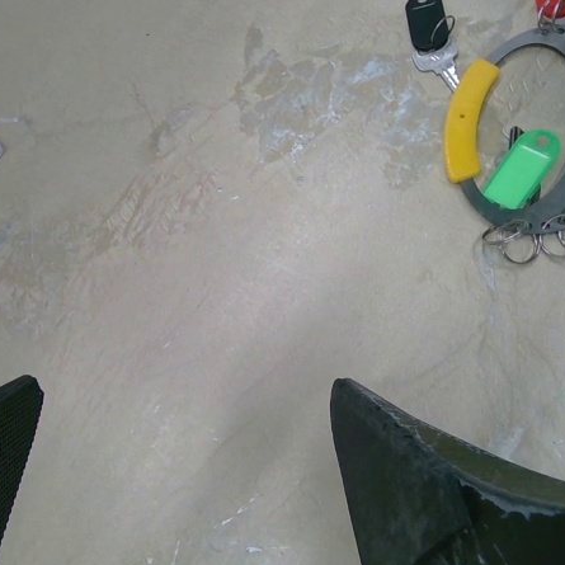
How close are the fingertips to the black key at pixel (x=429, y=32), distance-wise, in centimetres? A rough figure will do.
30 centimetres
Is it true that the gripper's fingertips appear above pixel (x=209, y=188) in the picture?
no
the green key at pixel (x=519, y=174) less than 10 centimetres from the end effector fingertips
no
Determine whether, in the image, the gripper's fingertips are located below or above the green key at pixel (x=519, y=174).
below
